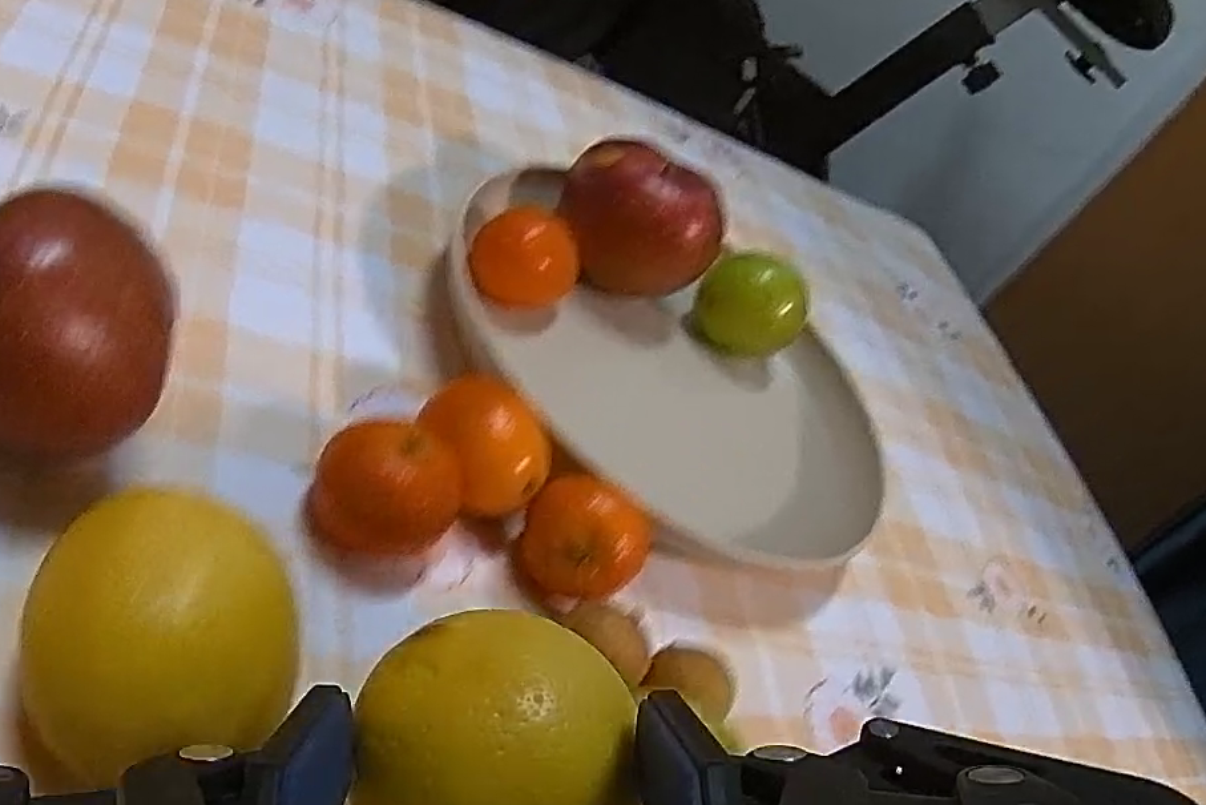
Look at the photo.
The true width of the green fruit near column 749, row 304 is 0.05 m.
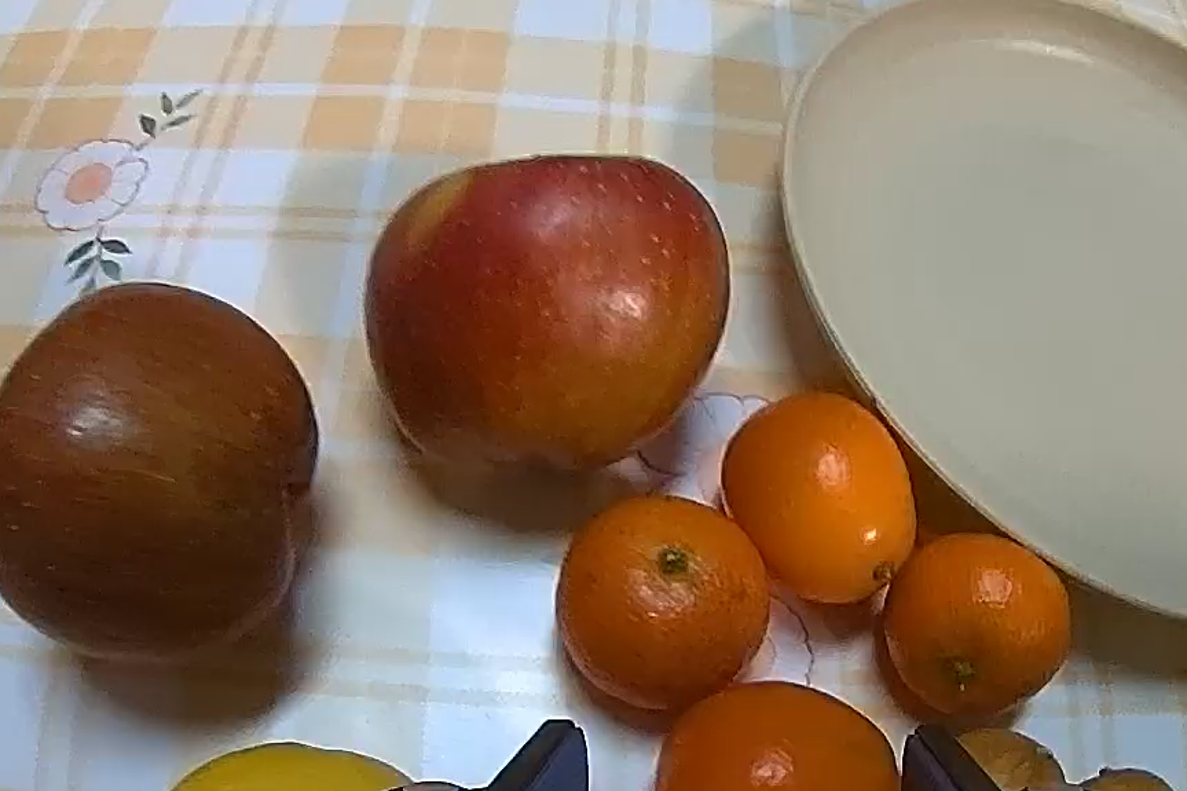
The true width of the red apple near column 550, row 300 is 0.06 m.
